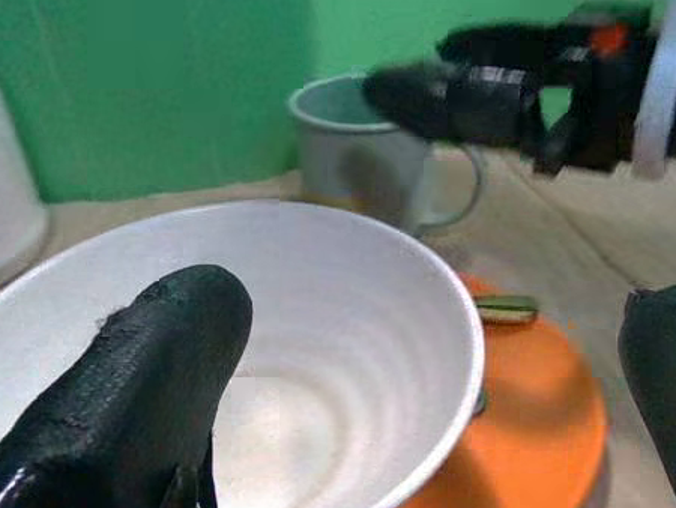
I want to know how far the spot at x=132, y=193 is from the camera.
~431 millimeters

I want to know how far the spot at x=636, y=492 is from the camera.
~219 millimeters

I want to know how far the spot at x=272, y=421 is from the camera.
~240 millimeters

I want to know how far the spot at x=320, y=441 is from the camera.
~228 millimeters

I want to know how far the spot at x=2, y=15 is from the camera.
~354 millimeters

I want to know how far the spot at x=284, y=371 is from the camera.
~254 millimeters

